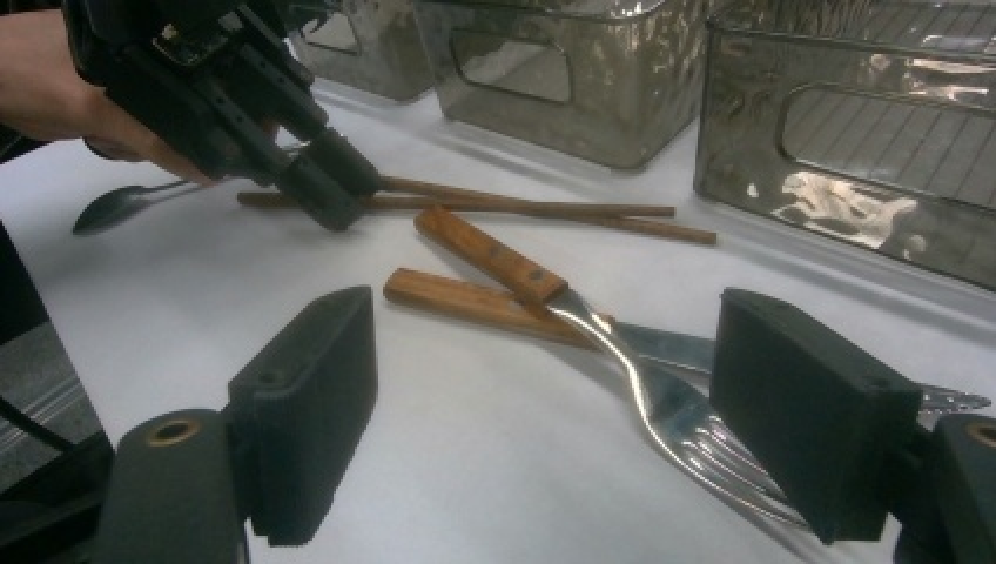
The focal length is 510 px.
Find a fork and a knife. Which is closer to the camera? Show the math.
Fork: pixel (701, 447), depth ~ 15.5 cm
Knife: pixel (424, 290), depth ~ 21.2 cm
Depths: 15.5 < 21.2
Answer: fork
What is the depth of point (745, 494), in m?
0.143
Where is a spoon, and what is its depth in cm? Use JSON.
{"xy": [125, 200], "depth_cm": 33.5}
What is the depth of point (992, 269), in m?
0.168
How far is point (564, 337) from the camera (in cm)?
18.8
